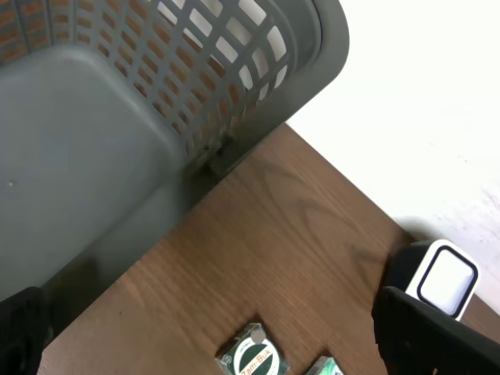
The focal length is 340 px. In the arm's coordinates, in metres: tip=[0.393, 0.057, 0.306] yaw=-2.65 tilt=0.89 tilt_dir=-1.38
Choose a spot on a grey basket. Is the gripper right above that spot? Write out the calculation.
Grey basket: pixel (42, 170)
Spot straight below the gripper: (103, 318)
Error right in the image: about -0.085 m
Error up in the image: about 0.146 m
Image right, in the arm's axes = (cos(yaw), sin(yaw)) = (cos(-2.65), sin(-2.65)) = (-0.882, -0.472)
Image up, in the arm's axes = (-sin(yaw), cos(yaw)) = (0.472, -0.882)
Move = error right * image right + error up * image up = -0.085 * (-0.882, -0.472) + 0.146 * (0.472, -0.882) = (0.144, -0.089) m
New position = tip + move = (0.393, 0.057) + (0.144, -0.089) = (0.537, -0.032) m
Distance to move = sqrt(0.144^2 + (-0.089)^2) = 0.169 m
Lined up (within 0.02 m)? 0.169 >= 0.02, so no
